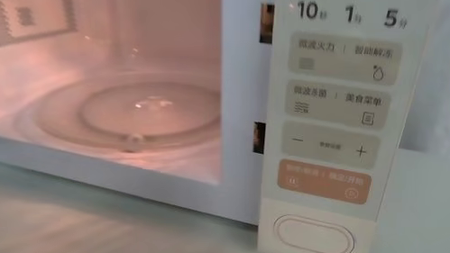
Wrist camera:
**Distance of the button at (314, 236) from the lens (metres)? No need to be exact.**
about 0.25 metres

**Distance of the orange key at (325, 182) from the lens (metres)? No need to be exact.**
about 0.23 metres

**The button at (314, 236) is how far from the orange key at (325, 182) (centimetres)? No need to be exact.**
about 5 centimetres

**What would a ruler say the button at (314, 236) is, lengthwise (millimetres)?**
about 58 millimetres

